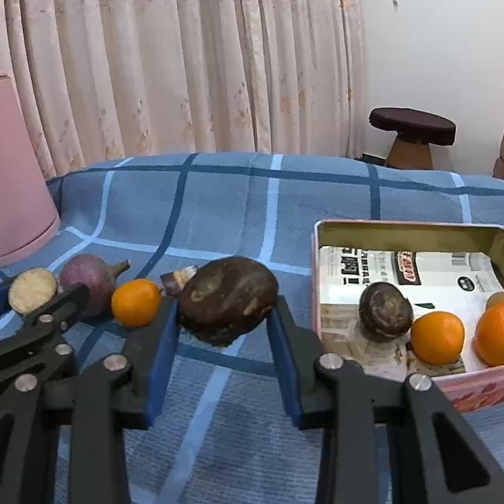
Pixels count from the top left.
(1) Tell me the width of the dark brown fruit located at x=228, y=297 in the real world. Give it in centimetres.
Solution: 3.0
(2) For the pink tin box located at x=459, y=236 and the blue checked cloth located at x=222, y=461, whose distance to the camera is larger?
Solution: pink tin box
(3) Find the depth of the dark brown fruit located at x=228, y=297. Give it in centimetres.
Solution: 10.6
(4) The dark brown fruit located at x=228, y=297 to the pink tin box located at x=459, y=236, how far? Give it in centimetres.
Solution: 24.3
